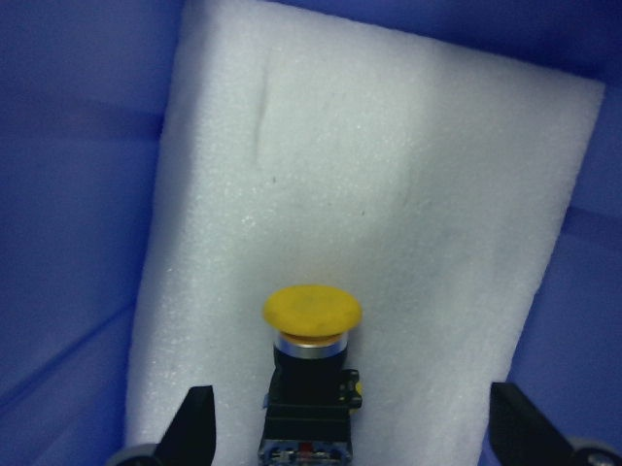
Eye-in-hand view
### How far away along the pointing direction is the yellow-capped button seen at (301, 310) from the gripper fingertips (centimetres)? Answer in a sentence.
The along-axis distance from the fingertips to the yellow-capped button seen at (301, 310) works out to 1.4 cm.

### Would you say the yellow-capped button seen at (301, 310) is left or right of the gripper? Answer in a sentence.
Measured against the claw, the yellow-capped button seen at (301, 310) lies left.

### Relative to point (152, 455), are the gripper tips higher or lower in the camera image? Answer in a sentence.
The gripper tips are higher in the camera image.

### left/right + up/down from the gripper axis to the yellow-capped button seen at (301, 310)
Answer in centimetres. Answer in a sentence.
In the gripper frame, pointing the fingers straight at the yellow-capped button seen at (301, 310) calls for a shift of 1.7 cm to the left and 2.7 cm up.

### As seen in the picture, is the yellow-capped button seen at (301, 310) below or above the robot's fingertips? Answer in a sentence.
In the picture, the yellow-capped button seen at (301, 310) is above the robot's fingertips.

